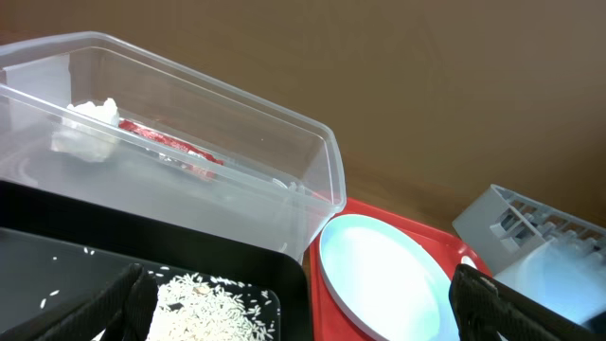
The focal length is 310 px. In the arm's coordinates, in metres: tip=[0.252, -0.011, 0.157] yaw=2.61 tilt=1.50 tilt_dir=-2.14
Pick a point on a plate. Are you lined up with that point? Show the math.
Plate: at (388, 282)
Where the gripper would land, going straight down: below the image
Gap right in the image ≈ 0.185 m
Gap up in the image ≈ 0.184 m
Image right, in the arm's axes = (cos(yaw), sin(yaw)) = (cos(2.61), sin(2.61)) = (-0.862, 0.507)
Image up, in the arm's axes = (-sin(yaw), cos(yaw)) = (-0.507, -0.862)
Move = gap right * image right + gap up * image up = 0.185 * (-0.862, 0.507) + 0.184 * (-0.507, -0.862) = (-0.253, -0.065) m
New position = tip + move = (0.252, -0.011) + (-0.253, -0.065) = (-0.001, -0.076) m
Distance to move = sqrt((-0.253)^2 + (-0.065)^2) = 0.261 m
Lined up (within 0.02 m)? 0.261 >= 0.02, so no
